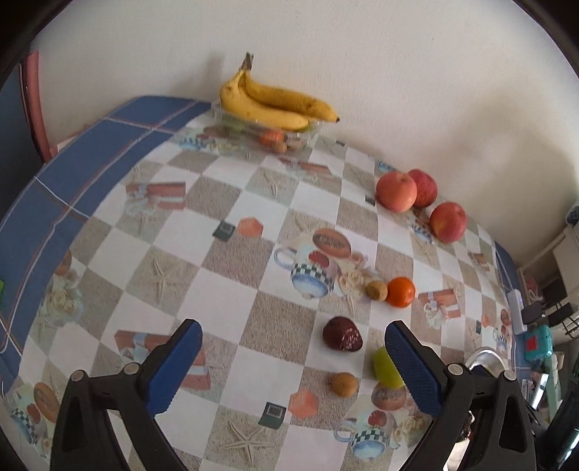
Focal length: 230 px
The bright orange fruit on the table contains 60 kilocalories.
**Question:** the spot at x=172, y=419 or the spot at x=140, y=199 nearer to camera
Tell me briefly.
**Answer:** Looks like the spot at x=172, y=419.

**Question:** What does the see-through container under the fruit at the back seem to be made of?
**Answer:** Plastic

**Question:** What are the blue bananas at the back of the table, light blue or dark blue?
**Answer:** Yellow

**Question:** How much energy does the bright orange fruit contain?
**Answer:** The bright orange fruit contains 60 kilocalories.

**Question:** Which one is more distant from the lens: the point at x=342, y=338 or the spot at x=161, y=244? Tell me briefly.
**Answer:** It's the spot at x=161, y=244.

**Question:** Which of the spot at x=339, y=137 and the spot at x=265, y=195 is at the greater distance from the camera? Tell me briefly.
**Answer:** The spot at x=339, y=137, by depth.

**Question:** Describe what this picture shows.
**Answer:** Two black gripper fingers reach over a table with a patterned cover, on which bananas in a clear container, three red apples and several smaller round fruits are spread out.

